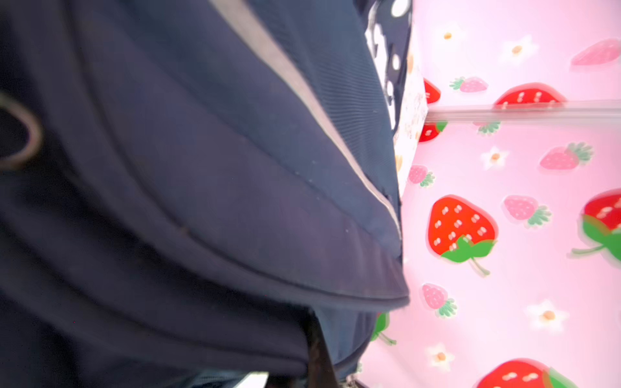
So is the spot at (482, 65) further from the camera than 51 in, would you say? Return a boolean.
false
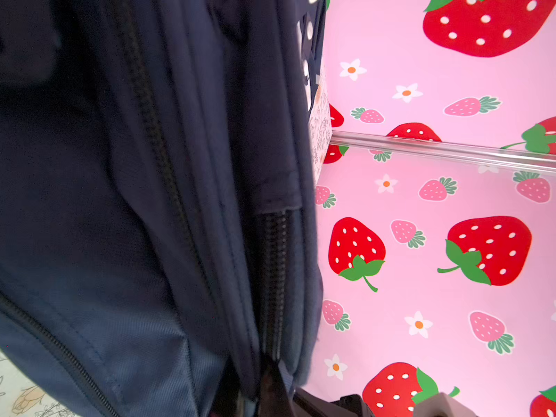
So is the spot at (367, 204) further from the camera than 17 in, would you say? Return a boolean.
true
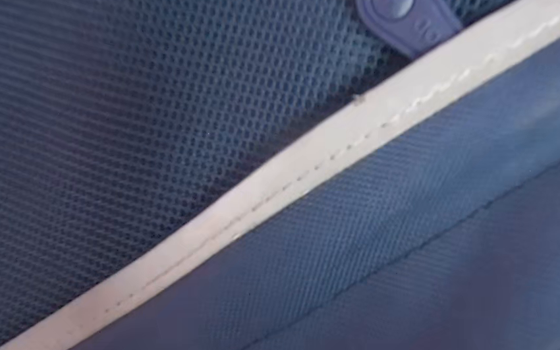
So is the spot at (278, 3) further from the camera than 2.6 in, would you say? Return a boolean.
true
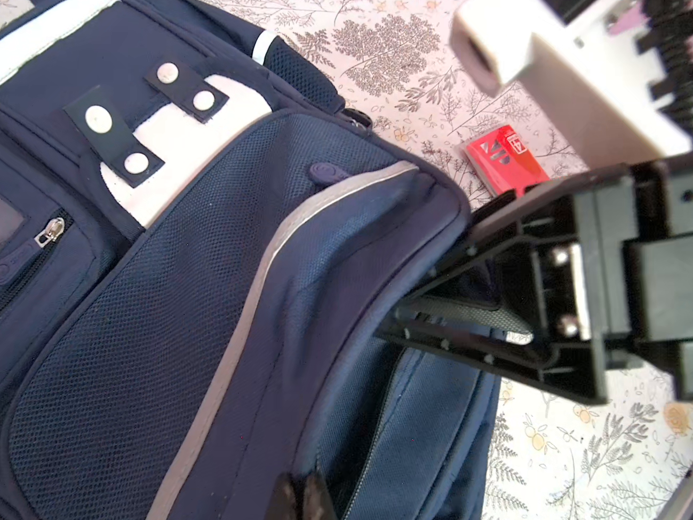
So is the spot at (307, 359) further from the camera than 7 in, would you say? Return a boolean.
false
